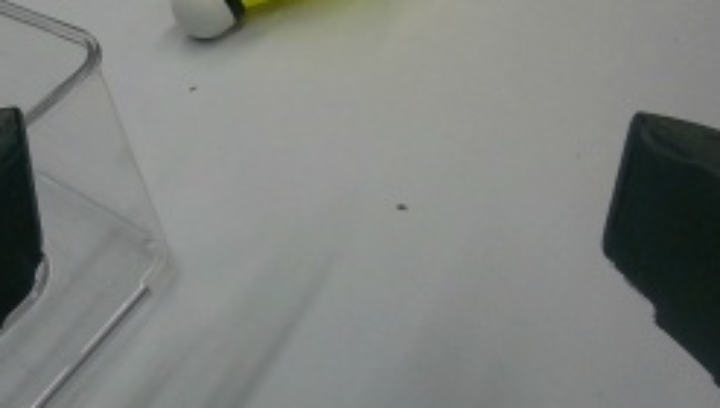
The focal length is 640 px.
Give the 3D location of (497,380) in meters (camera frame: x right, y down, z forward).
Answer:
(0.032, 0.042, 0.161)

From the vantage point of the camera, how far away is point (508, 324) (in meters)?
0.17

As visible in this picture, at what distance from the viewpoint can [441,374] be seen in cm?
16.3

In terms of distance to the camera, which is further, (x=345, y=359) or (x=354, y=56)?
(x=354, y=56)

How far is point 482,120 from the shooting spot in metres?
0.22

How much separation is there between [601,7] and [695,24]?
33 millimetres

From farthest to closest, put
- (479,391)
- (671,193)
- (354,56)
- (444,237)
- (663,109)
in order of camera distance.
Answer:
1. (354,56)
2. (663,109)
3. (444,237)
4. (479,391)
5. (671,193)

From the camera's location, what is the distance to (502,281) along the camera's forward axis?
17.9cm

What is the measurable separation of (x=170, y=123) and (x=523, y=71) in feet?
0.42

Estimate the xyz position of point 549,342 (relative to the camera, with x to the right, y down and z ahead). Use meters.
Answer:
(0.046, 0.034, 0.168)

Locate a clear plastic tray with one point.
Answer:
[83, 62]

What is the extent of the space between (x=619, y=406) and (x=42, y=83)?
0.16 meters

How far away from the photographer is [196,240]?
0.622 feet

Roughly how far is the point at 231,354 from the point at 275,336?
0.01 meters

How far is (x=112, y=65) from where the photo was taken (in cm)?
24.6

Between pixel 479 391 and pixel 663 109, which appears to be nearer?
pixel 479 391

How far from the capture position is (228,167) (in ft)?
0.69

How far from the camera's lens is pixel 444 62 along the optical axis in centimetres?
24.1
